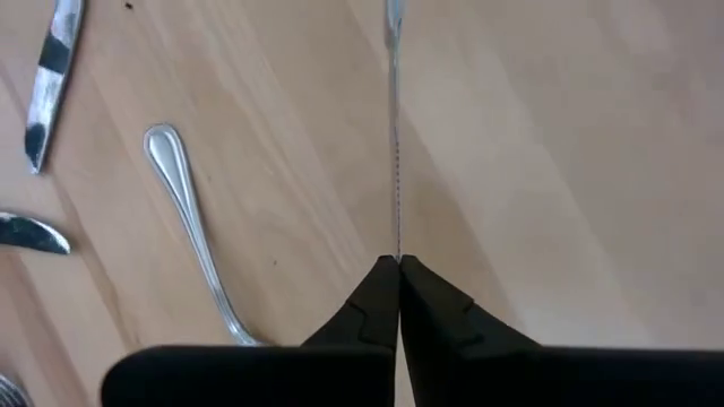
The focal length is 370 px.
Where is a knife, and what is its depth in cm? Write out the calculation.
Location: (26, 233)
Edges: (32, 248), (37, 220)
Size in the image = √((37 - 32)² + (248 - 220)²) = 28 px
Real size ≈ 1.6 cm
Distance = focal length · real size / size in the image = 370 · 1.6 / 28 = 21.1 cm
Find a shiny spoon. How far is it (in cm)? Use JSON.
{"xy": [164, 152], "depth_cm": 19.0}
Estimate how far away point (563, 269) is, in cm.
15.7
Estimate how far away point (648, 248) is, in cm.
15.0
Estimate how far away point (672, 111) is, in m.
0.15
